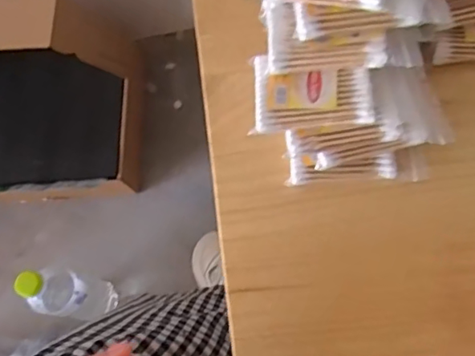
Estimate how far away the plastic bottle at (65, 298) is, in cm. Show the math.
Edge pixels: (12, 287), (118, 301)
Actual span ≈ 15.2 cm
Apparent span = √((118 − 12)² + (301 − 287)²) = 107 px
Focal length ≈ 540 px
Depth = focal length × actual span ÷ apparent span = 540 × 15.2 ÷ 107 = 76.7 cm
